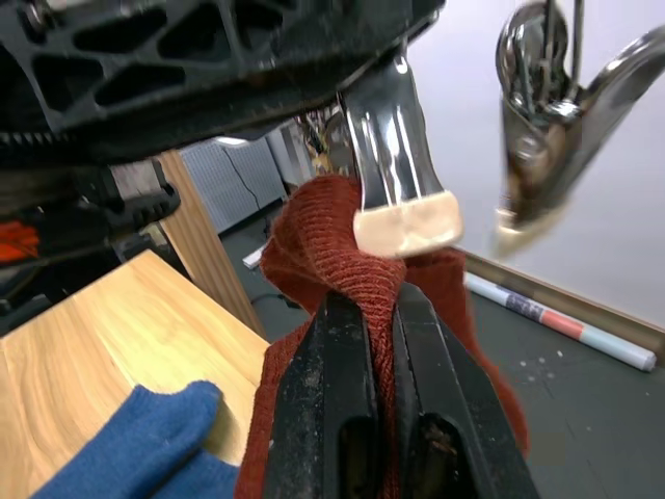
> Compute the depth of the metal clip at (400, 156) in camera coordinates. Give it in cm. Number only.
8.5
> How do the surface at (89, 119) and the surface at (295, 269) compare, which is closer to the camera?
surface at (89, 119)
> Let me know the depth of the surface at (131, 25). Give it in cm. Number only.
6.9
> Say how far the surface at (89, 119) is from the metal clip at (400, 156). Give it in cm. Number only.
6.0
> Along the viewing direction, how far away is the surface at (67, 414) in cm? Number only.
34.7
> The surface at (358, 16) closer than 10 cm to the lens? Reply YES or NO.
YES
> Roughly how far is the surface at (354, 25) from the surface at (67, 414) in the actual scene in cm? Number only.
40.9
